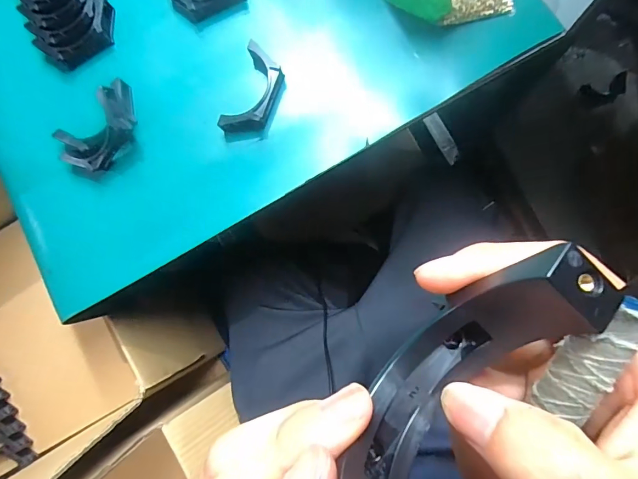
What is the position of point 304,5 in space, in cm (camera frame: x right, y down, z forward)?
(-1.5, -24.5, 41.6)

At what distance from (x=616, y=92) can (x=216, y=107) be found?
2.868 ft

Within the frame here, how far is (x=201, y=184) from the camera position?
423mm

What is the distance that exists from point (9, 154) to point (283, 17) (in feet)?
1.100

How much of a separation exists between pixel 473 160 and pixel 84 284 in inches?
32.62

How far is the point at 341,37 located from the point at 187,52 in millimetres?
169

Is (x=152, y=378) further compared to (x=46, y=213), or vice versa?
(x=152, y=378)

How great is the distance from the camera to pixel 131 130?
0.422 metres

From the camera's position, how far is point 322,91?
406mm

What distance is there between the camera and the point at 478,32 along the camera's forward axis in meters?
0.393

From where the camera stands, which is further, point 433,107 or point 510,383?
point 433,107

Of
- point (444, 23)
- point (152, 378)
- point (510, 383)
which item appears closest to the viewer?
point (510, 383)

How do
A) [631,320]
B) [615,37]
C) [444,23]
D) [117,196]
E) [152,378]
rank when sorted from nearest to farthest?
[631,320]
[444,23]
[117,196]
[152,378]
[615,37]

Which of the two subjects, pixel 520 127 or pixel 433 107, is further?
pixel 520 127

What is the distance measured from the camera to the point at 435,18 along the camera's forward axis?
37.1 centimetres

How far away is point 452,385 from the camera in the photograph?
11.9 cm

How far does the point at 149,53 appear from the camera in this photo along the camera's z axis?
439 mm

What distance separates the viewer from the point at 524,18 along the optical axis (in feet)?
1.262

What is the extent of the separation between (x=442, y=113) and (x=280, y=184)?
2.151 ft

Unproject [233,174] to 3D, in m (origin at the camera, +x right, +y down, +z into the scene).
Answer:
(-0.090, -0.068, 0.417)

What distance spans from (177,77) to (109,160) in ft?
0.378

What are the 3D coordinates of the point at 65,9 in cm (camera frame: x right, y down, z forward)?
(-29.2, -26.5, 45.7)

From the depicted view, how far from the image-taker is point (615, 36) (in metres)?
0.847
